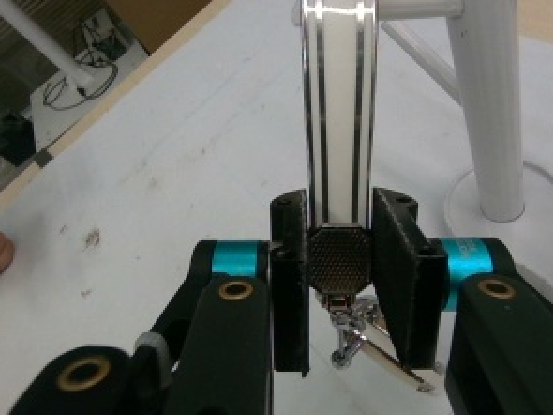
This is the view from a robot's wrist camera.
what is distance of the spot at pixel (x=14, y=276) to the camera
Use cm. Roughly is fine.
Answer:
~40 centimeters
the depth at the white peg stand @ (x=488, y=106), in cm? Roughly is fine.
Answer:
~14 centimeters
Hey, which is nearer the camera, the shiny chrome-and-white keychain @ (x=336, y=98) or the spot at pixel (x=4, y=100)?
Answer:
the shiny chrome-and-white keychain @ (x=336, y=98)
Which of these two is further from the camera: the spot at pixel (x=186, y=62), the spot at pixel (x=162, y=156)?
Answer:
the spot at pixel (x=186, y=62)
In this photo, does the spot at pixel (x=72, y=260) lie less than 18 centimeters from the point the shot was taken from? (Y/N)
Answer:
N
Who's farther from the camera here, the spot at pixel (x=98, y=14) or the spot at pixel (x=32, y=173)?
Answer:
the spot at pixel (x=98, y=14)
